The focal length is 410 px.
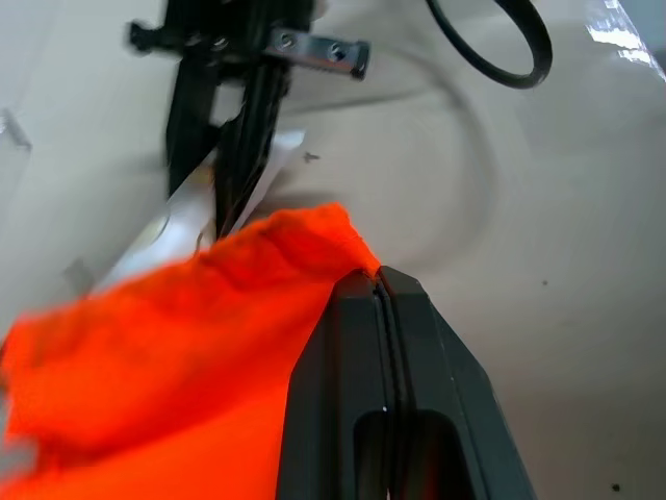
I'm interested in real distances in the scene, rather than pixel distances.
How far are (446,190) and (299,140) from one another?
0.070m

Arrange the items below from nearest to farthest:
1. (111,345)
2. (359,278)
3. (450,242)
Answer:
(359,278) → (111,345) → (450,242)

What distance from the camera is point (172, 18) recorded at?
5.85 inches

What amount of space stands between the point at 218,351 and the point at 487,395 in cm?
7.3

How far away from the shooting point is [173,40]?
14.9cm

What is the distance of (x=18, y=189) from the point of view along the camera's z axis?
218 mm

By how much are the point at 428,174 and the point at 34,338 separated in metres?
0.154

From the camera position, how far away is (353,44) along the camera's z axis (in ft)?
0.466

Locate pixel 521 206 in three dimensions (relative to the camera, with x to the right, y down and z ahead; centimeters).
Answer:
(7.5, -1.8, 16.5)

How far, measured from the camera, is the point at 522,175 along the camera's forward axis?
17.2 cm

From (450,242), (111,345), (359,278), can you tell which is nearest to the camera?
(359,278)

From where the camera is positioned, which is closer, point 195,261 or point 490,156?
point 195,261

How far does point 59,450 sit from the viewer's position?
12.6 centimetres

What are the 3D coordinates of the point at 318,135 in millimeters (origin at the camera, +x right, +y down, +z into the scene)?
(-8, -55, 198)

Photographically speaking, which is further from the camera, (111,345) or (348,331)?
(111,345)

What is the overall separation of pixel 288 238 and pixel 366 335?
0.047 m

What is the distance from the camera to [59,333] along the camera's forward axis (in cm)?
11.8

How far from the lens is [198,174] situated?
164 mm

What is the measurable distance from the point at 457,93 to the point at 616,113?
2.72 inches

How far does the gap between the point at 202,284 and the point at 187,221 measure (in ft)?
0.116

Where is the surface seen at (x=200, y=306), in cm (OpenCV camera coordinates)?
(-3.8, 1.6, 11.7)

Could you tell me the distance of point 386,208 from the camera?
0.175 meters
